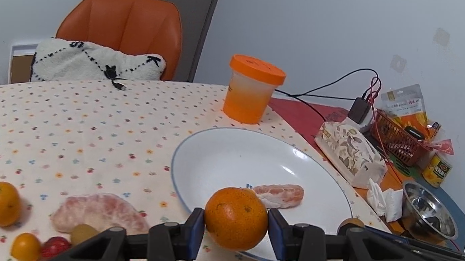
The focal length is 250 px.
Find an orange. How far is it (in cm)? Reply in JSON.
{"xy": [235, 214], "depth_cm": 14.0}
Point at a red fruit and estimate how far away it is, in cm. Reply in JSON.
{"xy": [56, 244], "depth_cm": 13.7}
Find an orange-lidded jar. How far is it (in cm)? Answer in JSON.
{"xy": [255, 78], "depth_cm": 39.7}
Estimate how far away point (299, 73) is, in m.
1.076
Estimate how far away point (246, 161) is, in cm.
32.4
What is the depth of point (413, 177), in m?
0.562
